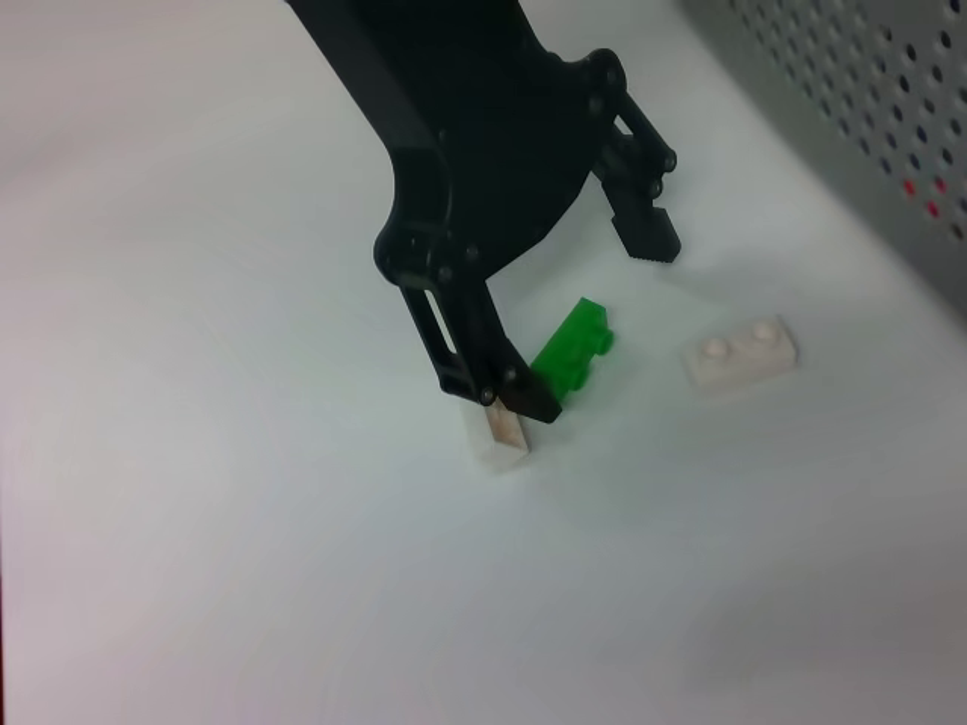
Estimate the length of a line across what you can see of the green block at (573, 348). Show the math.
Actual size ≈ 1.5 cm
Edge pixels: (554, 334), (592, 362)
Apparent size = √((592 - 554)² + (362 - 334)²) = 47 px
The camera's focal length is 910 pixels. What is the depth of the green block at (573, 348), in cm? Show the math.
Depth = focal length × actual size / apparent size = 910 × 1.5 / 47 = 29.0 cm
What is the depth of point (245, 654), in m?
0.276
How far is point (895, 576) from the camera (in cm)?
24.7
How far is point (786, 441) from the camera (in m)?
0.274
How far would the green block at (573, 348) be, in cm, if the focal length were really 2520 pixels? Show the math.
Depth = focal length × actual size / apparent size = 2520 × 1.5 / 47 = 80.4 cm
